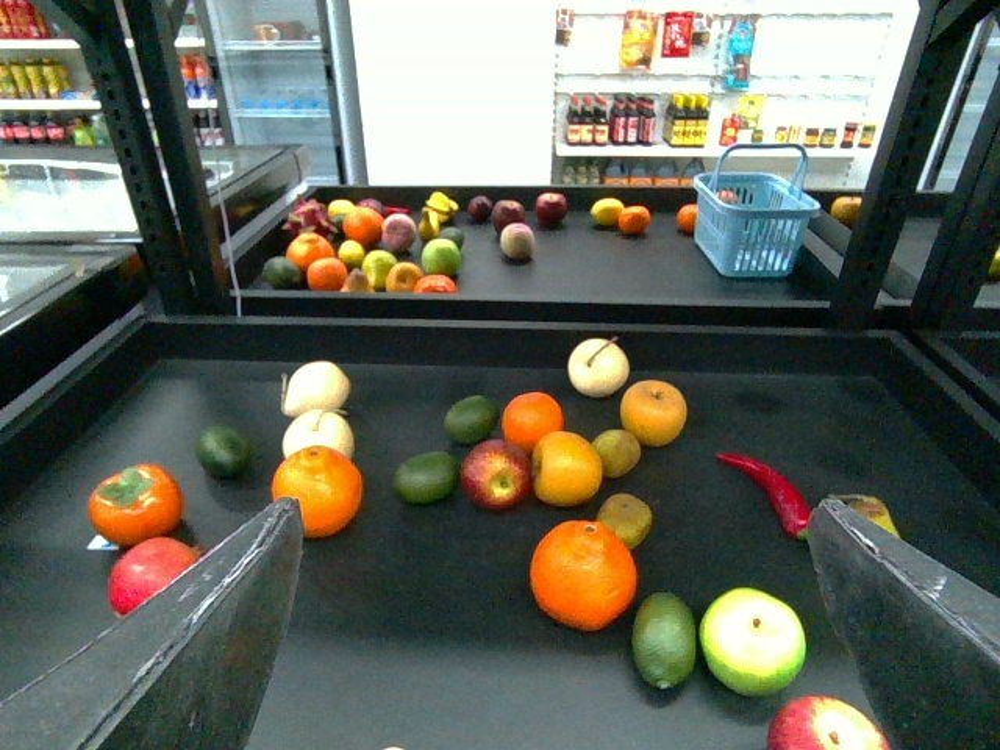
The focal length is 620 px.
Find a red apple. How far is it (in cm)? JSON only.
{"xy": [496, 474], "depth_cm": 68.0}
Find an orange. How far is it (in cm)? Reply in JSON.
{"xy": [585, 572], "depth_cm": 54.5}
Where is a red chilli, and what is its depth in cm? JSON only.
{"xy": [769, 489], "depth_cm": 71.5}
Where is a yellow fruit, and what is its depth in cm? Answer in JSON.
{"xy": [605, 211], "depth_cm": 158.2}
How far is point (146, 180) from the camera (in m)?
0.88
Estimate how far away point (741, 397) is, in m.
0.91
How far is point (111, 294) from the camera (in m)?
0.96
